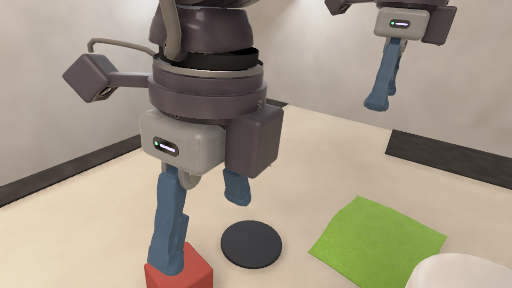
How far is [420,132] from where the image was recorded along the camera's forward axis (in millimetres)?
2067

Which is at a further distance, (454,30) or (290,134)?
(454,30)

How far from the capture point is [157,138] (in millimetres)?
151

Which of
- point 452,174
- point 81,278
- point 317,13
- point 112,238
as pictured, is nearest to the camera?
point 81,278

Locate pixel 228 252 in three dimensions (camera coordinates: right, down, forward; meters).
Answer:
(-0.042, 0.165, 0.423)

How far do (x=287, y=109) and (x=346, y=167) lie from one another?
0.438 m

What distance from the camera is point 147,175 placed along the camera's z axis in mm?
599

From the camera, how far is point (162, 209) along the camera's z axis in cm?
16.7

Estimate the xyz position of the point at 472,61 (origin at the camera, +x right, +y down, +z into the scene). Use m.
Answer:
(1.386, -0.528, 1.778)

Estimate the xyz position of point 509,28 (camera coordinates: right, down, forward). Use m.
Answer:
(1.499, -0.683, 1.642)

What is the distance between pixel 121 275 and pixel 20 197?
0.277 meters

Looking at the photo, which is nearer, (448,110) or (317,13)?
(448,110)

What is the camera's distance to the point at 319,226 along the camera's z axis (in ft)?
1.646

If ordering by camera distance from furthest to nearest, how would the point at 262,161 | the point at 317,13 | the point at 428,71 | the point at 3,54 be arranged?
1. the point at 317,13
2. the point at 428,71
3. the point at 3,54
4. the point at 262,161

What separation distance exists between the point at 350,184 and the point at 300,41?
1.891 m

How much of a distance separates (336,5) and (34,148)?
1.903 meters

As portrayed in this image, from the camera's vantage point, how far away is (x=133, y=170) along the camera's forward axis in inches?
24.09

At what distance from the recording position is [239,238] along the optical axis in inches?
17.75

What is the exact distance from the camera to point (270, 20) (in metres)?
2.339

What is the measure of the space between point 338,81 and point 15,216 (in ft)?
7.087

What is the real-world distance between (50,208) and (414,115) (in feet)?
7.249

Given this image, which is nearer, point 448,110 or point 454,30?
point 454,30

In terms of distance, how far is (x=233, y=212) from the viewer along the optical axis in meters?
0.516
